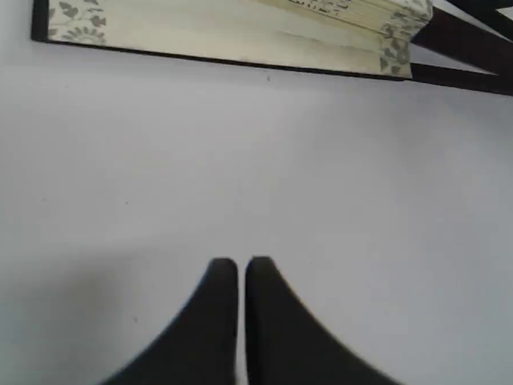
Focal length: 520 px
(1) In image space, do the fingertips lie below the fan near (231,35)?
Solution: yes
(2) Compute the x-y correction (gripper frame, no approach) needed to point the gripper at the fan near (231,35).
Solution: 3 millimeters left, then 45 millimeters up
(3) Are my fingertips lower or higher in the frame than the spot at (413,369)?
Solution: higher
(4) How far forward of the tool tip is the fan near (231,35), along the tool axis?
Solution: 156 millimeters
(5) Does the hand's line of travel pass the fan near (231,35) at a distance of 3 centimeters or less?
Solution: no
